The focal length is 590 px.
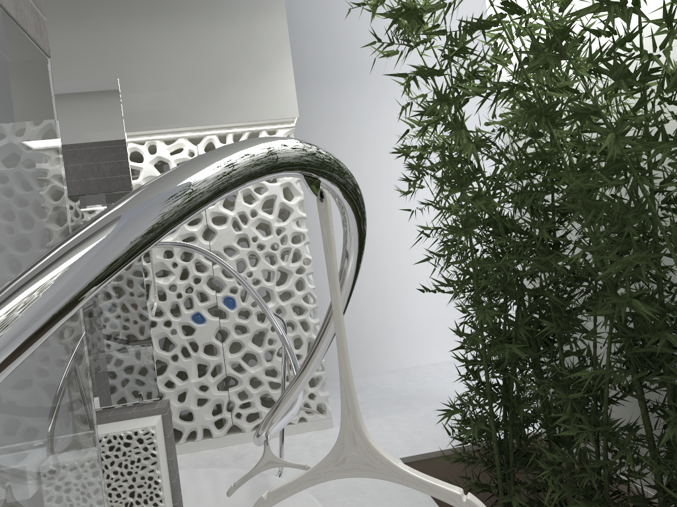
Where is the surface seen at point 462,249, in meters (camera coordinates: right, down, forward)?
(1.06, -0.04, 5.04)

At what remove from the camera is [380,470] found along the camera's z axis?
0.97m

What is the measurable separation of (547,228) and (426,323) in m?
5.50

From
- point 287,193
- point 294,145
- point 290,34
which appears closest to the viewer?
point 294,145

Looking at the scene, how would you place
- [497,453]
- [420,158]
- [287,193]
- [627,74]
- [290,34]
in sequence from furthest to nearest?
[290,34] > [287,193] > [420,158] > [497,453] > [627,74]

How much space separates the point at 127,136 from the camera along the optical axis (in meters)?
5.70

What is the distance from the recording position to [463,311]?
4.77 metres

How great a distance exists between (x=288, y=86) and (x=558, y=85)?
137 inches

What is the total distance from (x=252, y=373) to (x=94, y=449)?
13.1 feet

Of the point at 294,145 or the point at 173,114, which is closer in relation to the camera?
the point at 294,145

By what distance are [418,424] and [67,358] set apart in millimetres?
4505

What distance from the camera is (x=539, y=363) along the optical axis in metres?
3.58

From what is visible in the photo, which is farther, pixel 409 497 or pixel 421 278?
pixel 421 278

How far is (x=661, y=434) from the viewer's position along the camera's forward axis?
281 cm

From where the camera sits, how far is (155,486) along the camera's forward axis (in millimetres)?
3194

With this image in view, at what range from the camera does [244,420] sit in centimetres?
589

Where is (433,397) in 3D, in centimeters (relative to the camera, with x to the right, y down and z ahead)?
(108, 164, 667)

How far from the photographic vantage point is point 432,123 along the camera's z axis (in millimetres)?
3140

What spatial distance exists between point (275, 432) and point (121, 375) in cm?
101

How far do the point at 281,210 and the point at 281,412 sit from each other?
4.14 m

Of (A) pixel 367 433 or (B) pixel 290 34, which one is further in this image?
(B) pixel 290 34

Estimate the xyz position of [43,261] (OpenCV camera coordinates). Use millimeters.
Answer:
(-269, 8, 535)

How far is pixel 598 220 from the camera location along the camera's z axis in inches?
92.9
